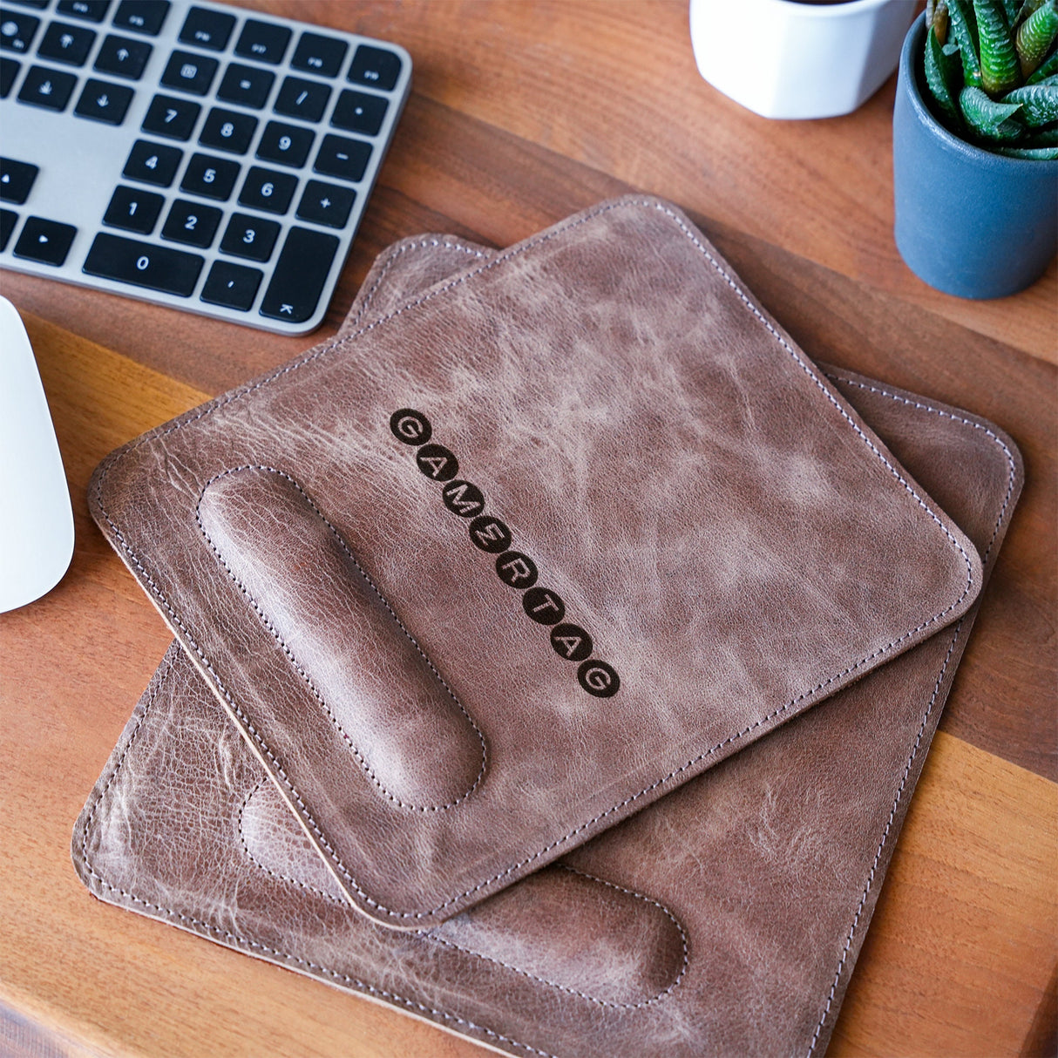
Q1. How much distance lies between the spiky succulent leaf seen at [943, 78] and the arrow key seen at [44, 241], point to point?
A1. 27.2 centimetres

Q2. Give an estimate of the distance between the black keyboard key seen at [144, 265] and the point at [143, 899].
A2. 19.1 centimetres

Q3. How much distance separates the camera from the spiky succulent leaf seen at [943, 78]?
A3. 46.0 centimetres

Q4. please estimate depth for the arrow key seen at [44, 241]
A4. 49.9 centimetres

Q5. How far would I have to move to get from the point at [130, 498] to the point at [672, 647] in a straight line?
A5. 16.1 centimetres

Q6. How far away does the black keyboard key seen at [144, 265] sit from the point where this was shot?
A6. 49.7 centimetres

Q7. Checking: how far is the point at [143, 899] from my camera right now?
A7. 43.5 centimetres

Q8. The point at [672, 647] is how far from the camera?
A8. 45.1 centimetres

